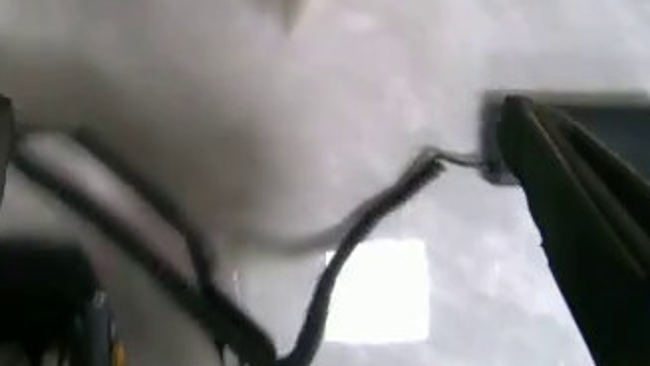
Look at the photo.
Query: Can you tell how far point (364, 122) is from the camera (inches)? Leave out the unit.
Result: 31.9
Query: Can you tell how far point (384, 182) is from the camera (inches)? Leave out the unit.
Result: 32.6
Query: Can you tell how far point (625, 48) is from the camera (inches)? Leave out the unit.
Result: 33.0
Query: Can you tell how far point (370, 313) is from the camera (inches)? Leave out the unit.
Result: 33.5
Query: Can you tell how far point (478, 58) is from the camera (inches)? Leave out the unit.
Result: 32.1
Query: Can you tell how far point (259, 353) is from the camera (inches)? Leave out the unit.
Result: 24.2
